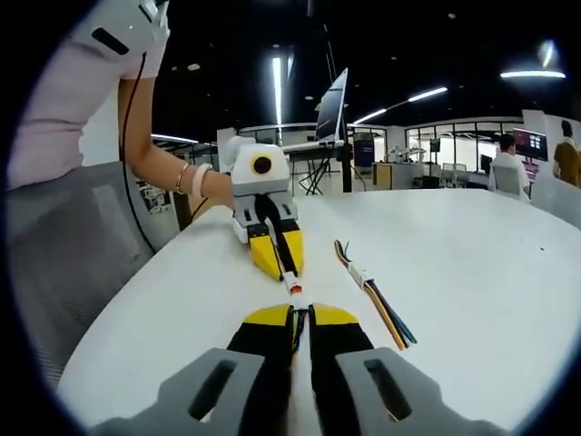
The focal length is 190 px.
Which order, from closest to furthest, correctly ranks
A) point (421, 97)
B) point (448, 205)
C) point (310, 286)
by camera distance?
1. point (310, 286)
2. point (448, 205)
3. point (421, 97)

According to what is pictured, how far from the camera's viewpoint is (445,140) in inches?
160.31

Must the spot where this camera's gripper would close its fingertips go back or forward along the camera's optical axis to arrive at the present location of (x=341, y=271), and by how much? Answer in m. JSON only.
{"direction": "forward", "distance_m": 0.048}

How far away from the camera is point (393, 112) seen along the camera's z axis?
4619mm

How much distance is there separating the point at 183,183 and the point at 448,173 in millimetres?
5644

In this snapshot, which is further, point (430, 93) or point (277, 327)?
point (430, 93)

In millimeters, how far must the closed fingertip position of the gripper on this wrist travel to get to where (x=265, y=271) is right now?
63

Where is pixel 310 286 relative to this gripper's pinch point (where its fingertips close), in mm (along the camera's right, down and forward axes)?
(1, 1, 30)

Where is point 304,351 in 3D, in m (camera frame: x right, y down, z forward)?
(0.005, 0.078, 0.095)

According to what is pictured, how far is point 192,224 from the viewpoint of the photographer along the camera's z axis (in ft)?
1.174

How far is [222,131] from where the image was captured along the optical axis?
4911mm

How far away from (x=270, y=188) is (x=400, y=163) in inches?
201.82

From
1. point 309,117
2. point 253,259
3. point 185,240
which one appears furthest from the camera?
point 309,117

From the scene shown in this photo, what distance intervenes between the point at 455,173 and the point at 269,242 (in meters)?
5.545

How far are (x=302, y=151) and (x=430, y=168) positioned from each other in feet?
17.164

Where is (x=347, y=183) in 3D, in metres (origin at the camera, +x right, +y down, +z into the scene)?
(0.200, -0.150, 0.725)

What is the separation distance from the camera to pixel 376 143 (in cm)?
522.2

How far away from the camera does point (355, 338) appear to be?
0.068m

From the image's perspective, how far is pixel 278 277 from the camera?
6.51 inches

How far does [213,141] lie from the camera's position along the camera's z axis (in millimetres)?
5056

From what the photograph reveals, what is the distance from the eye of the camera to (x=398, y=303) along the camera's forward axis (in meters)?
0.122

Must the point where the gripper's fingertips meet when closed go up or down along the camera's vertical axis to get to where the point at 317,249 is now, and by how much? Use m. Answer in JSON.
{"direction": "up", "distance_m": 0.022}

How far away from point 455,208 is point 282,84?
4.154m

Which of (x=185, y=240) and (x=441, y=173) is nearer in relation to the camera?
(x=185, y=240)

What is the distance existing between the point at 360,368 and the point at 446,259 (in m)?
0.188

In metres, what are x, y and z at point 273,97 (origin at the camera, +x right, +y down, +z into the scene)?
(-0.550, -2.988, 3.922)

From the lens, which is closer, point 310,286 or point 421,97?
point 310,286
